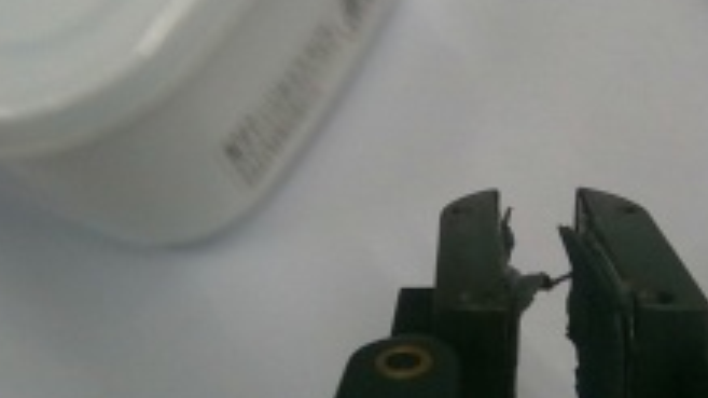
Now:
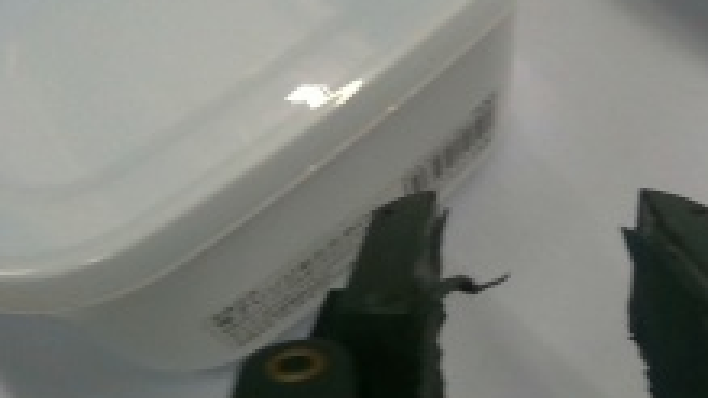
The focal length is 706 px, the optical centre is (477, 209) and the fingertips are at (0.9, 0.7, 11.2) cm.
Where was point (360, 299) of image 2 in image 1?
[454, 297]
